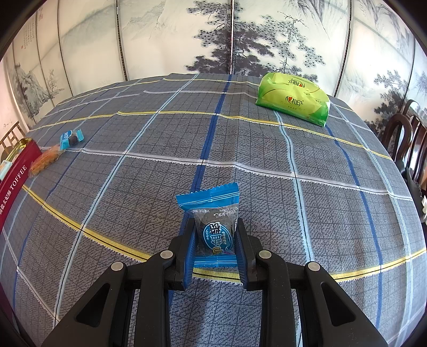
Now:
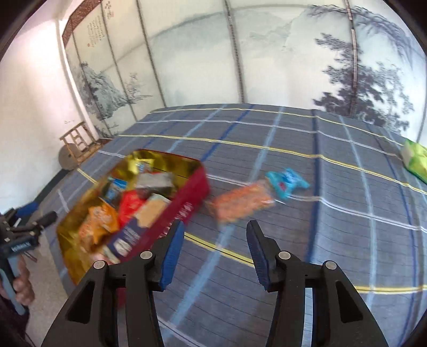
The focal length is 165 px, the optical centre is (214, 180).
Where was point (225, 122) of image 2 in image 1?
[84, 104]
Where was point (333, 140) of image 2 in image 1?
[154, 95]
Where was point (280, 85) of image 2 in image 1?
[154, 59]
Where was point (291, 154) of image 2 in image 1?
[98, 117]
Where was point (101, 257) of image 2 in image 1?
out of view
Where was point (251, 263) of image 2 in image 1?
[34, 196]
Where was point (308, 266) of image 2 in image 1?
on the gripper
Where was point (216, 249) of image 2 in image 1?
[28, 191]
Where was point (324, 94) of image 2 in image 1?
[197, 58]
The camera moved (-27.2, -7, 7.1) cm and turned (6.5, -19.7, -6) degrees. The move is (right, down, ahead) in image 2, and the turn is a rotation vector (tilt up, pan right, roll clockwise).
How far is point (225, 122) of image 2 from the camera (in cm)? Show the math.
In image 1: (84, 104)
Lens distortion: too large to triangulate
Depth ≈ 43.5 cm
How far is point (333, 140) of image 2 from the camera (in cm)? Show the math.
In image 1: (154, 95)
Lens distortion: too large to triangulate
Depth ≈ 29.3 cm
